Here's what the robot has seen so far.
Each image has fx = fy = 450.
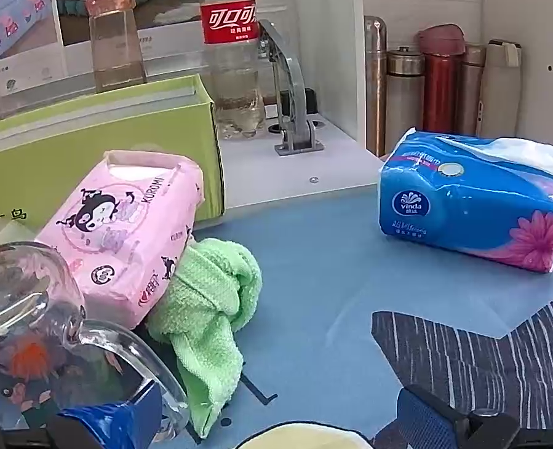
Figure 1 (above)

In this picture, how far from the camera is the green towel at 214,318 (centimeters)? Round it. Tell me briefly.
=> It's roughly 23 cm from the lens.
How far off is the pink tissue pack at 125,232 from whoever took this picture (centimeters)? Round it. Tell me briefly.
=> I'd say 22 cm.
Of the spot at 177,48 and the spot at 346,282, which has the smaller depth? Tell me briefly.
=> the spot at 346,282
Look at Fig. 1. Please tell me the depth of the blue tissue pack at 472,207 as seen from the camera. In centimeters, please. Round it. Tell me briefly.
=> 29 cm from the camera.
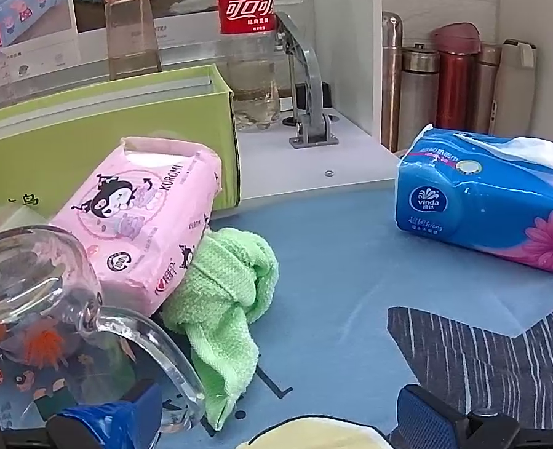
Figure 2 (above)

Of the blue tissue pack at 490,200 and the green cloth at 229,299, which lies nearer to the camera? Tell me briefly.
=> The nearer one is the green cloth.
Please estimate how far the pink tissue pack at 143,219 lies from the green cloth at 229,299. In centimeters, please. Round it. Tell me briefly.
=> About 6 cm, straight-line.
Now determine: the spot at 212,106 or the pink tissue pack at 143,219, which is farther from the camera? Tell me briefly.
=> Probably the spot at 212,106.
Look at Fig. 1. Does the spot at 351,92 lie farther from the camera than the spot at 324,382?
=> Yes.
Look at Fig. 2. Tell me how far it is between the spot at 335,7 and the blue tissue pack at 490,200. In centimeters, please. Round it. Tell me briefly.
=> Around 35 cm, point to point.
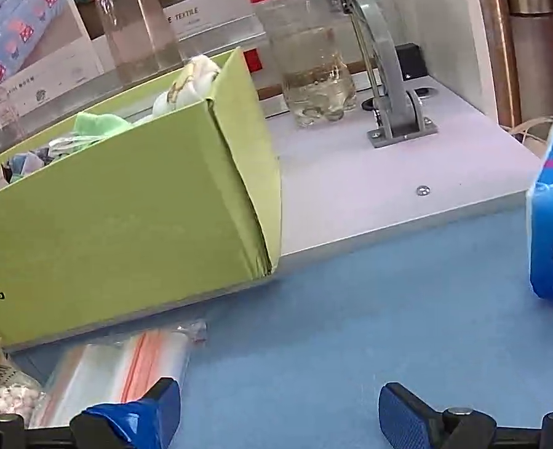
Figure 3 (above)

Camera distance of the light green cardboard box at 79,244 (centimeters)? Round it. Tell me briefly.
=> About 21 cm.
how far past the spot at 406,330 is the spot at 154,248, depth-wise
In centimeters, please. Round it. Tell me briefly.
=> Roughly 3 cm.
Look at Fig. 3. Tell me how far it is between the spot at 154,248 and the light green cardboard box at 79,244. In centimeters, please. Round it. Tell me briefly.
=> They're about 4 cm apart.
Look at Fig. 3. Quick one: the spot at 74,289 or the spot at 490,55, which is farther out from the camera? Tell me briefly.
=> Farther: the spot at 490,55
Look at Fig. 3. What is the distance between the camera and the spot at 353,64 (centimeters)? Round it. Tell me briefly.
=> Approximately 39 cm.
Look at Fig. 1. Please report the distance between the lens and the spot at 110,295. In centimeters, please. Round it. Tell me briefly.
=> Around 19 cm.
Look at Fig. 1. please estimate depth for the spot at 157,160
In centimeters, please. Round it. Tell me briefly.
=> Somewhere near 26 cm.
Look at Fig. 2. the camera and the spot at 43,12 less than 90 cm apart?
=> Yes.
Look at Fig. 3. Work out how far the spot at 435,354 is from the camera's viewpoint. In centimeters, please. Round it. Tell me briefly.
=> It's roughly 17 cm from the lens.
